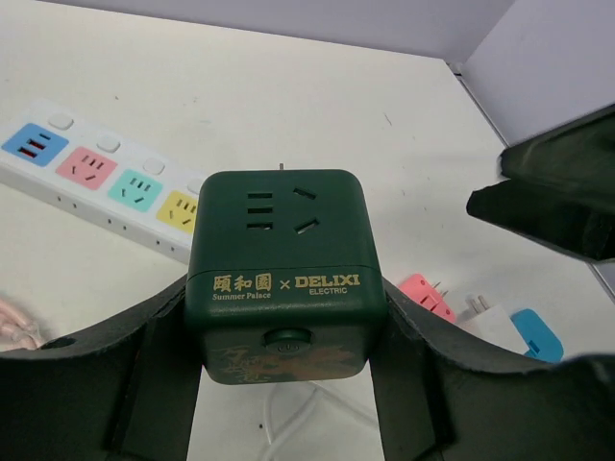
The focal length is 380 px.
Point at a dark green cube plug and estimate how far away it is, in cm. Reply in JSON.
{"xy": [286, 302], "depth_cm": 9.9}
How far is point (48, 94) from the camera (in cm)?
36.0
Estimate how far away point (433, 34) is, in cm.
68.2
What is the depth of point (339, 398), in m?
0.322
